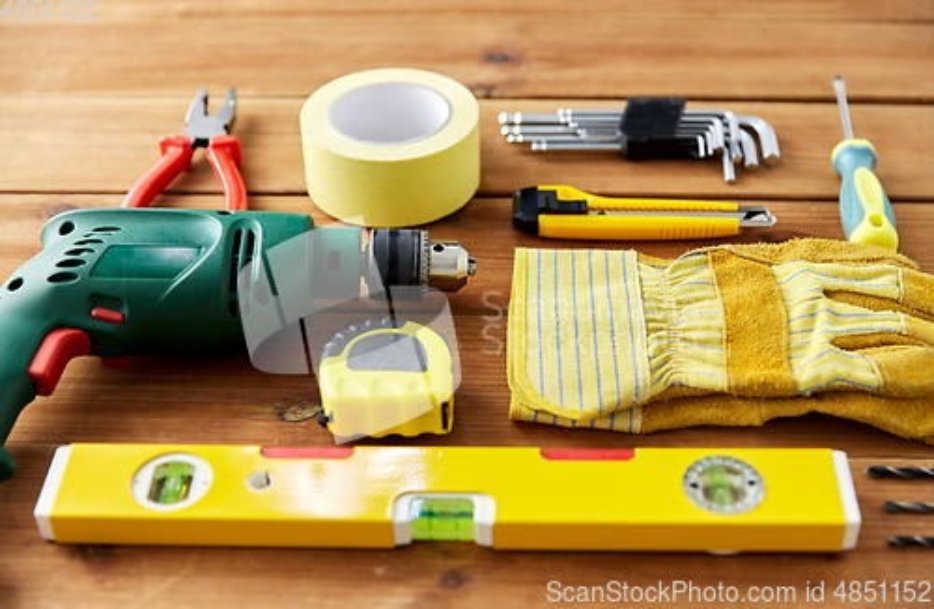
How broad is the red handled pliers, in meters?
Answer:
Roughly 0.065 m.
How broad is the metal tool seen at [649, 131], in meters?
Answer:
Roughly 0.041 m.
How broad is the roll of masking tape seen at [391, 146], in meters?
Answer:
Roughly 0.109 m.
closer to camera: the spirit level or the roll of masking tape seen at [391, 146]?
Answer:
The spirit level.
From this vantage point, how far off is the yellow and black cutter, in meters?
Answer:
Roughly 0.856 m.
